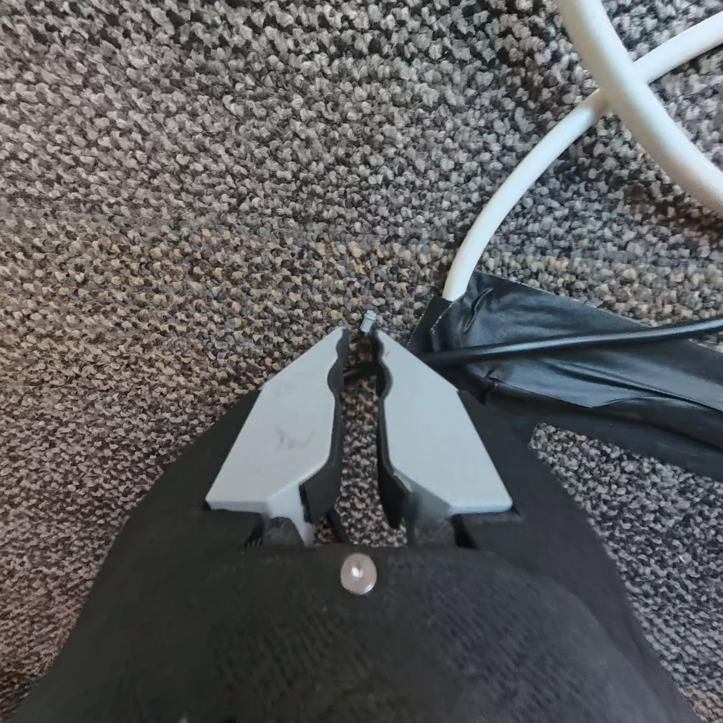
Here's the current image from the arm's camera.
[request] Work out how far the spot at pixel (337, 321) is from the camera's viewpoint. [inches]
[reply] 6.0 in.
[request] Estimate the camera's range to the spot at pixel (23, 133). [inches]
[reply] 5.4 in.
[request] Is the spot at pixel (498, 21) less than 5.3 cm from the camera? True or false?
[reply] False.
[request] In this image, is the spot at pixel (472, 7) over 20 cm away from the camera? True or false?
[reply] False.
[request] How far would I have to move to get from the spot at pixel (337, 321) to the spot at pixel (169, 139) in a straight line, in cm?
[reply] 10.9 cm.
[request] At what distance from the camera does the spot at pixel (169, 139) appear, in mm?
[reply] 135 mm.
